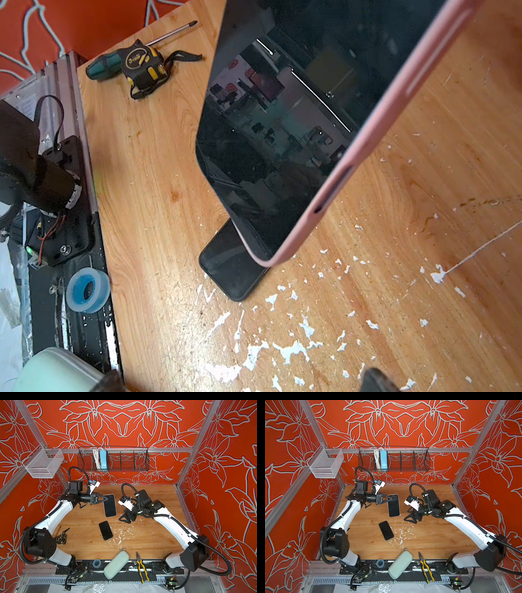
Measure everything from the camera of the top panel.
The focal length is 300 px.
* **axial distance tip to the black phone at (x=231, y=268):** 21.6 centimetres
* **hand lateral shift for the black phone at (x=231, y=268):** left 0.9 centimetres
